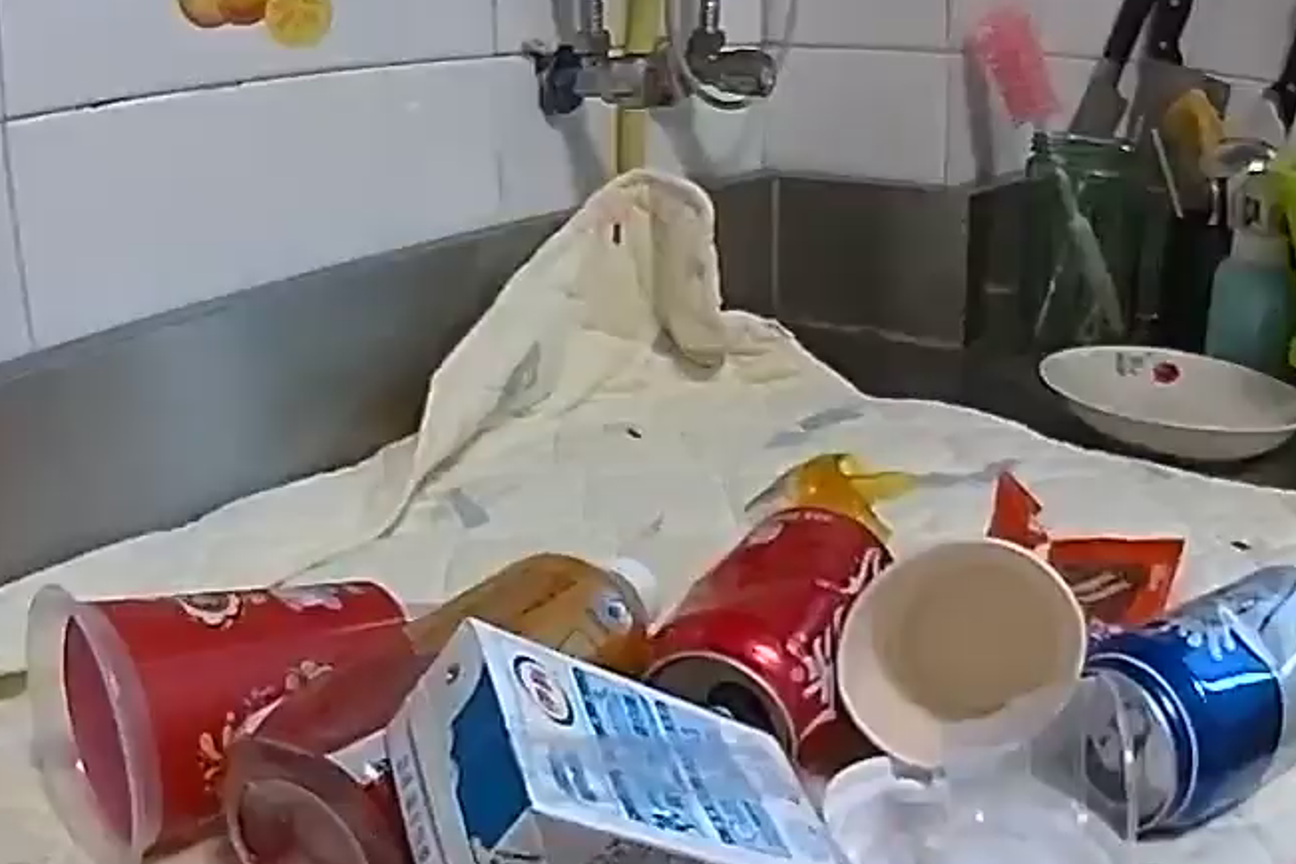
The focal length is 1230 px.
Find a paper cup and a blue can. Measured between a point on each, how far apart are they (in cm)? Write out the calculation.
Paper cup: pixel (968, 640), depth ≈ 37.0 cm
Blue can: pixel (1217, 689), depth ≈ 34.1 cm
Offset across the image ≈ 7.5 cm
Depth offset = 37.0 − 34.1 = 2.9 cm
Total distance = √(offset across the image² + depth offset²) = √(7.5² + 2.9²) = 8.0 cm
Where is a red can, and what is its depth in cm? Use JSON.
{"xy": [769, 630], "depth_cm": 37.0}
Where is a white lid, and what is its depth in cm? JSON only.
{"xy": [988, 859], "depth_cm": 34.7}
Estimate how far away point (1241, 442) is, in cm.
66.9
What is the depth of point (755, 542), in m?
0.431
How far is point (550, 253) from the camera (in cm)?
72.0
